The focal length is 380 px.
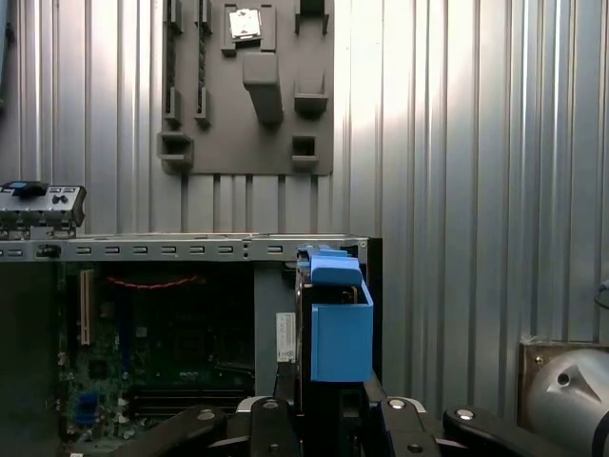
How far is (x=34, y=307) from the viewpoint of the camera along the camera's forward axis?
40.8 centimetres

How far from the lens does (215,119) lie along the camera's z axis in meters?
0.454

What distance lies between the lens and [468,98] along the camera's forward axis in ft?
1.526

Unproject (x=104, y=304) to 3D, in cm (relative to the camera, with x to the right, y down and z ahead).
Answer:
(-23.5, 8.3, 43.7)

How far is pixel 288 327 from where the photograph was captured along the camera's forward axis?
305 millimetres

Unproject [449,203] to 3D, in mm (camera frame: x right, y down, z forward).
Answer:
(180, -38, 465)

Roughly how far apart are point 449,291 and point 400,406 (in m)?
0.385

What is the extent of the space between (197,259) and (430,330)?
12.38 inches

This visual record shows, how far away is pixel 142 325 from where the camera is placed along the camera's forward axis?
1.452 ft

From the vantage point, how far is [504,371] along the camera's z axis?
46.8 cm

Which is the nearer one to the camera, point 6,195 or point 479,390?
point 6,195

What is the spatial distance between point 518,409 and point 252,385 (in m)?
0.332

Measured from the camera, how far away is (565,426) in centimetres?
41.4

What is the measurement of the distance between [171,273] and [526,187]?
0.428 meters

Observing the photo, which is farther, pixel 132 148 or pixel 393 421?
pixel 132 148

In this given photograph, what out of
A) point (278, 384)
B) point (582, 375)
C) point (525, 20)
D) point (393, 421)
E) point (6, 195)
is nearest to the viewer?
point (393, 421)

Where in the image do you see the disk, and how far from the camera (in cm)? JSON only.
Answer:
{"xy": [340, 344], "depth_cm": 11.8}

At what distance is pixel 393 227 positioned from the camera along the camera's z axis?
465 millimetres
